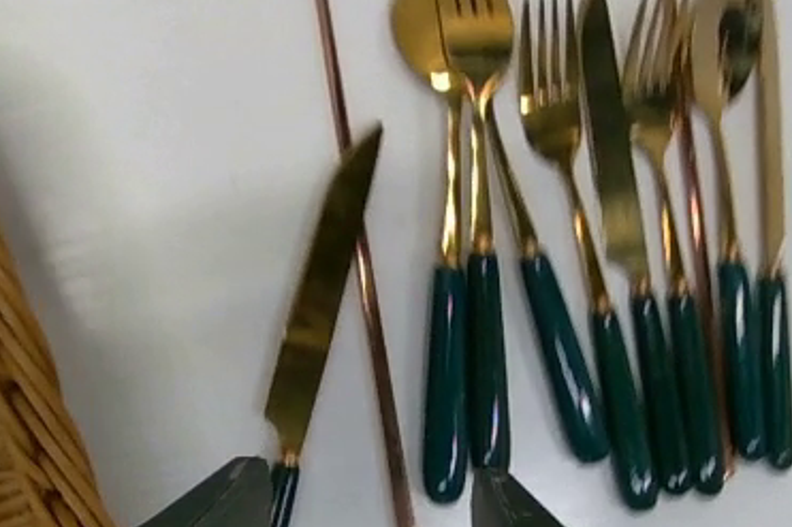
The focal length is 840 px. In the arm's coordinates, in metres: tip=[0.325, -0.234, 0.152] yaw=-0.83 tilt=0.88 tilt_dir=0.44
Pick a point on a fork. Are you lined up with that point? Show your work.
Fork: at (551, 80)
Where the gripper would land if lowered vertically: (242, 414)
Error right in the image ≈ 0.107 m
Error up in the image ≈ 0.119 m
Image right, in the arm's axes = (cos(yaw), sin(yaw)) = (cos(-0.83), sin(-0.83)) = (0.675, -0.738)
Image up, in the arm's axes = (-sin(yaw), cos(yaw)) = (0.738, 0.675)
Move = error right × image right + error up × image up = 0.107 × (0.675, -0.738) + 0.119 × (0.738, 0.675) = (0.160, 0.001) m
Target = tip + move = (0.325, -0.234) + (0.160, 0.001) = (0.485, -0.233) m
Length of the move = √(0.160² + 0.001²) = 0.160 m
Lined up (within 0.02 m)? 0.160 ≥ 0.02, so no
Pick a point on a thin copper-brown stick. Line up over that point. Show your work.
Thin copper-brown stick: at (404, 513)
Where the gripper would land if lowered vertically: (242, 414)
Error right in the image ≈ 0.057 m
Error up in the image ≈ -0.036 m
Image right, in the arm's axes = (cos(yaw), sin(yaw)) = (cos(-0.83), sin(-0.83)) = (0.675, -0.738)
Image up, in the arm's axes = (-sin(yaw), cos(yaw)) = (0.738, 0.675)
Move = error right × image right + error up × image up = 0.057 × (0.675, -0.738) + (-0.036) × (0.738, 0.675) = (0.012, -0.066) m
Target = tip + move = (0.325, -0.234) + (0.012, -0.066) = (0.337, -0.300) m
Length of the move = √(0.012² + (-0.066)²) = 0.067 m
Lined up to begin with (within 0.02 m)? 0.067 ≥ 0.02, so no
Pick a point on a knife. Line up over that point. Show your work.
Knife: at (778, 395)
Where the gripper would land if lowered vertically: (242, 414)
Error right in the image ≈ 0.211 m
Error up in the image ≈ 0.005 m
Image right, in the arm's axes = (cos(yaw), sin(yaw)) = (cos(-0.83), sin(-0.83)) = (0.675, -0.738)
Image up, in the arm's axes = (-sin(yaw), cos(yaw)) = (0.738, 0.675)
Move = error right × image right + error up × image up = 0.211 × (0.675, -0.738) + 0.005 × (0.738, 0.675) = (0.146, -0.152) m
Target = tip + move = (0.325, -0.234) + (0.146, -0.152) = (0.471, -0.386) m
Length of the move = √(0.146² + (-0.152)²) = 0.211 m
Lined up to begin with (within 0.02 m)? 0.211 ≥ 0.02, so no
